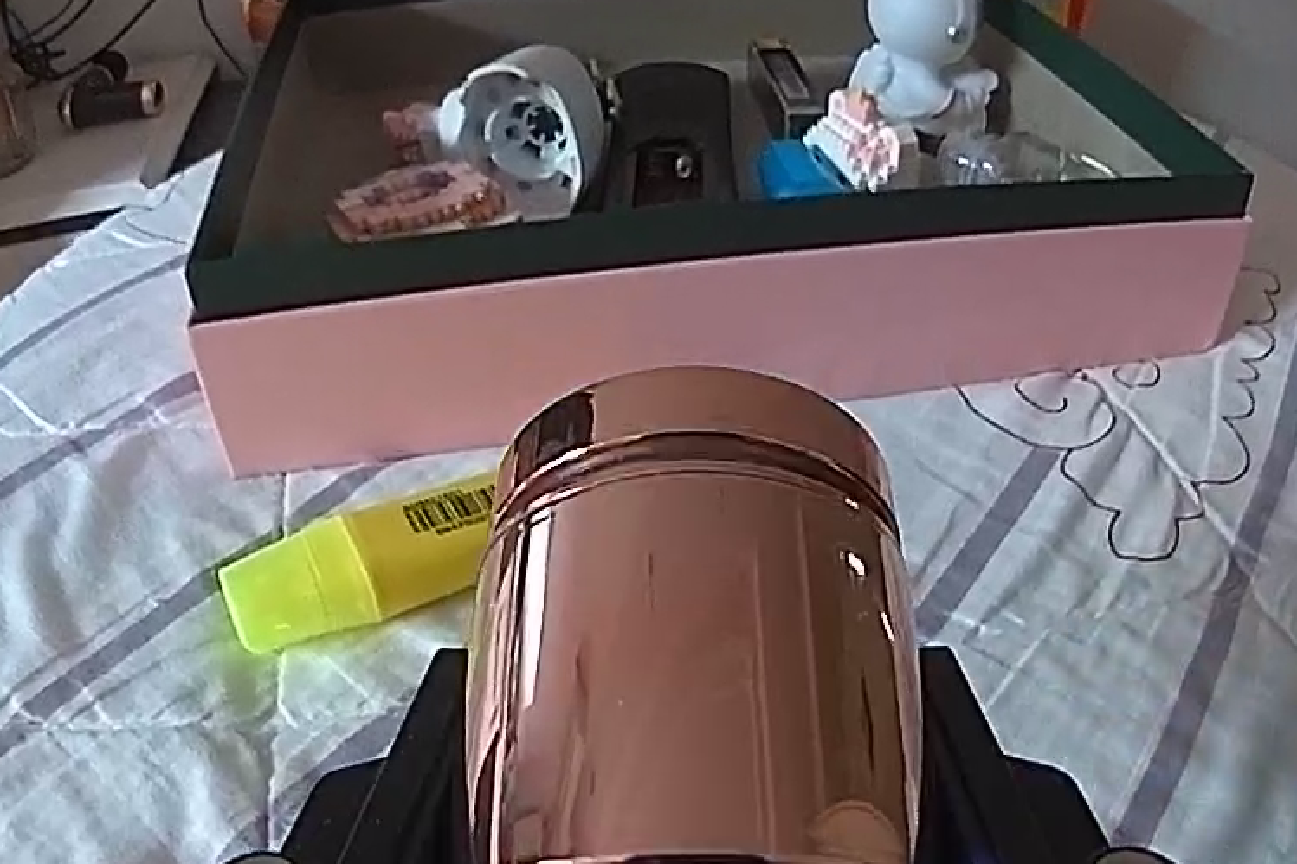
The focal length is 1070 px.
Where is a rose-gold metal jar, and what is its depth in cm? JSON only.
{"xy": [693, 683], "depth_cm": 8.6}
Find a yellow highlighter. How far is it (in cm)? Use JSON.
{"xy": [355, 570], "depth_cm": 20.9}
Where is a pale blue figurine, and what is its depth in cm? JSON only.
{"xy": [927, 38], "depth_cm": 37.0}
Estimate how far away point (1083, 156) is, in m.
0.35
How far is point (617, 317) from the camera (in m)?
0.25
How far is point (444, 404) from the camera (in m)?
0.25
